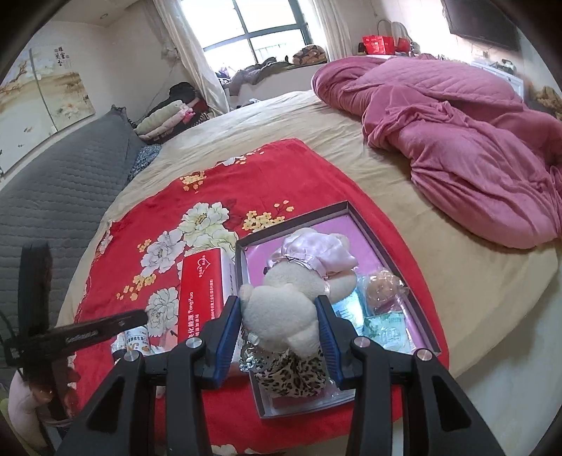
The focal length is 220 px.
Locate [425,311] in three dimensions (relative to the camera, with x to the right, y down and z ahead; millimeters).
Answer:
(200, 91, 235)

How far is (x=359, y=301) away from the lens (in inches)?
11.06

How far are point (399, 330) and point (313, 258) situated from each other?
0.18 m

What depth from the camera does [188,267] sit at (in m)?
0.31

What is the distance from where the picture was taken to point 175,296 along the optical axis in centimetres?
38.1

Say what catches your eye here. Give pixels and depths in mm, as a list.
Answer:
- shallow tray (372, 250): 328 mm
- plush bear (281, 308): 103 mm
- red carton (202, 297): 265 mm
- pale green packet (385, 328): 219 mm
- red flowered blanket (147, 217): 645 mm

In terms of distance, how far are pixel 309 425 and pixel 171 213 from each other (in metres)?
0.63

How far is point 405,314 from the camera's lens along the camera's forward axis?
0.25 metres

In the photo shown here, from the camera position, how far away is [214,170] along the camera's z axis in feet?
2.24

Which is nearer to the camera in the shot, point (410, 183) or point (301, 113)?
point (410, 183)

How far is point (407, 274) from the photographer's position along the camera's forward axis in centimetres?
27.4

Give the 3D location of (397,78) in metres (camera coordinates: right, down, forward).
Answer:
(0.426, -0.599, 0.506)

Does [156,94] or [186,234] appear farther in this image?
[156,94]

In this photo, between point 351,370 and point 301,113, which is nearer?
point 351,370

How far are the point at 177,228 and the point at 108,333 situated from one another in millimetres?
448

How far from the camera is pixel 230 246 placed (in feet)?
1.43

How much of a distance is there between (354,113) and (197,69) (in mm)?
2103

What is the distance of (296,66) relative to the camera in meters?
2.12
